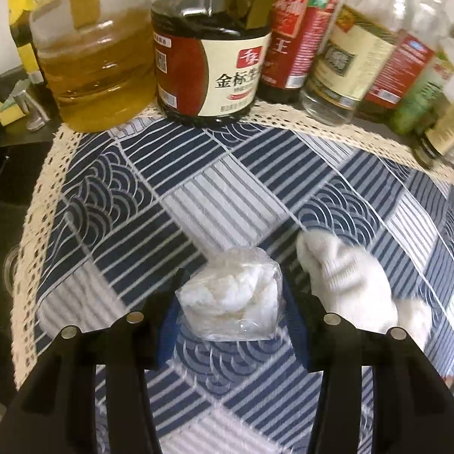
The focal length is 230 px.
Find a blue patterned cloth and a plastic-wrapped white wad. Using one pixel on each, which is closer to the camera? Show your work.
Blue patterned cloth: at (158, 196), depth ≈ 17.8 cm
Plastic-wrapped white wad: at (231, 300), depth ≈ 7.8 cm
Compare the depths: 7.8 < 17.8
Closer: plastic-wrapped white wad
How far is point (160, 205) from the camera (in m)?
0.176
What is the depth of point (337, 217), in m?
0.193
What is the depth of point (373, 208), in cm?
20.2
